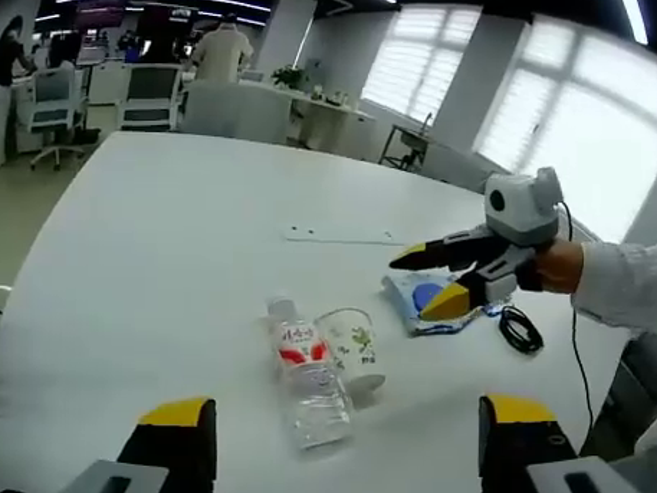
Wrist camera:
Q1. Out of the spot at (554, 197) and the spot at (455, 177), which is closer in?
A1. The spot at (554, 197).

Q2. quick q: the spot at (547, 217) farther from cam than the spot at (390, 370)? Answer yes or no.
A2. No.

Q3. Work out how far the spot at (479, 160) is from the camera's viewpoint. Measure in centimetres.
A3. ~266.8 cm.

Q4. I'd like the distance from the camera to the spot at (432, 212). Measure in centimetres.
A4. ~96.5 cm.

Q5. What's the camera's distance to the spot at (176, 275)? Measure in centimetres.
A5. ~37.6 cm.

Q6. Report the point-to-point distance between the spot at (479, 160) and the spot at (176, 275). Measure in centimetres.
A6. ~299.3 cm.

